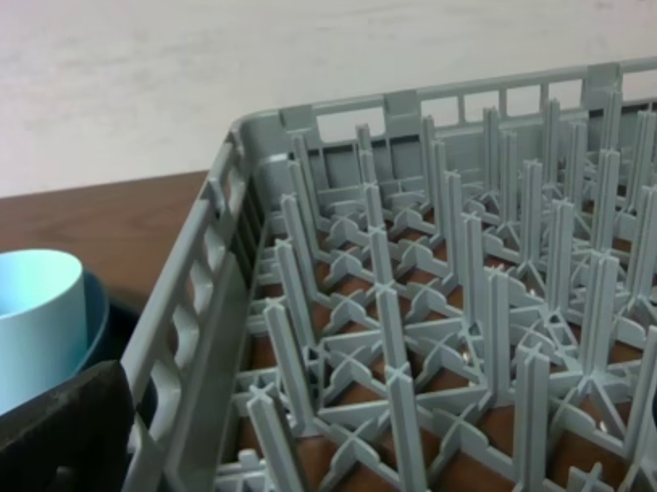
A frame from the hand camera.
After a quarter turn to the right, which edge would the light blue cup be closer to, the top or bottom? top
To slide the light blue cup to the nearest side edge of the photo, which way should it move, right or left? left
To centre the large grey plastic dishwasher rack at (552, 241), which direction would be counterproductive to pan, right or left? left
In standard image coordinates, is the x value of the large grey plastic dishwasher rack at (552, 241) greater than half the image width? yes
